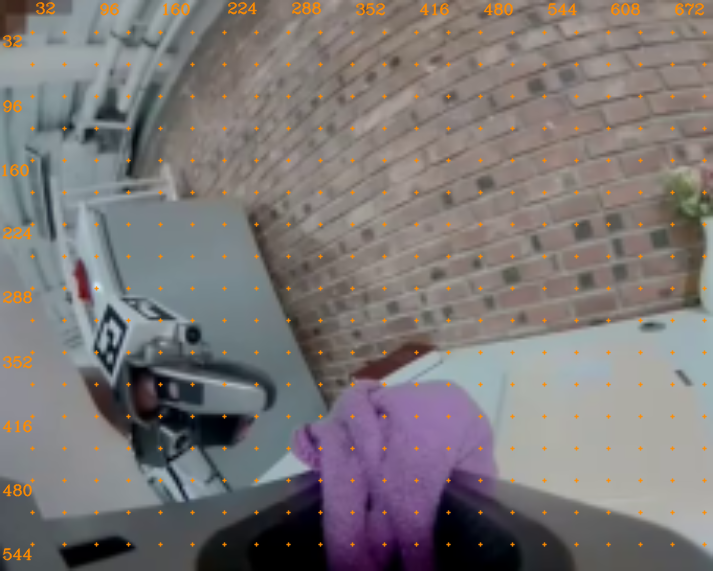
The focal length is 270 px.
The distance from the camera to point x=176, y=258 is 0.799 metres.
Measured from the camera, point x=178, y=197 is 1.522 metres away.
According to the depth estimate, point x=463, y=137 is 0.628 metres from the camera.
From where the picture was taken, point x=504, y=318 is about 0.658 metres away.
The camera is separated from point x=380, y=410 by 0.089 metres.
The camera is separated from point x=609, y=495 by 0.150 metres.
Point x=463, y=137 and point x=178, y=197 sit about 1.635 metres from each other.
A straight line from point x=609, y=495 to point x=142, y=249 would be 1.125 metres long.
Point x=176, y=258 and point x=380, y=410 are 0.932 metres apart.
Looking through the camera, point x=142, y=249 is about 0.721 metres away.
